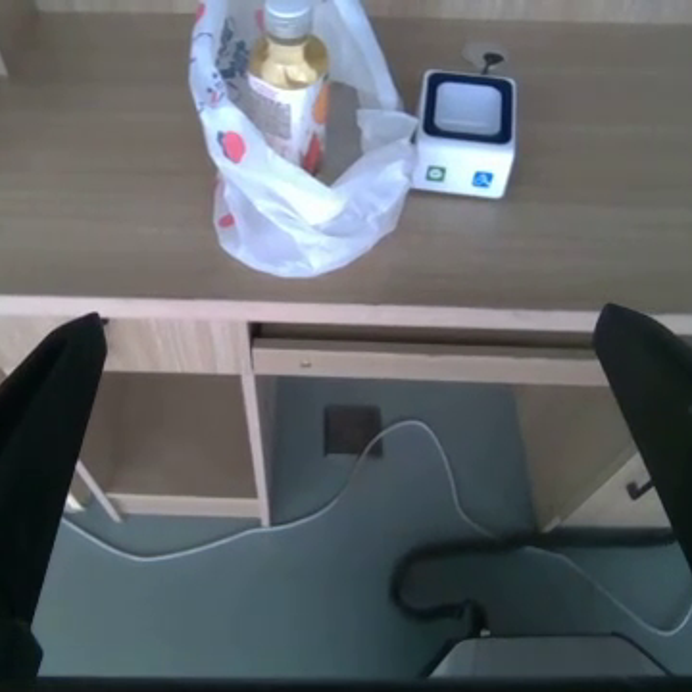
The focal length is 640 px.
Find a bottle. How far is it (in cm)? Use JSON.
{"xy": [291, 64], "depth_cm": 51.6}
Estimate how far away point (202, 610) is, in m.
1.08
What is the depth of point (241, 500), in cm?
108.4
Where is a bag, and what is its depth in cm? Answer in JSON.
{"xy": [298, 227], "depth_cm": 51.5}
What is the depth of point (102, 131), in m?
0.69
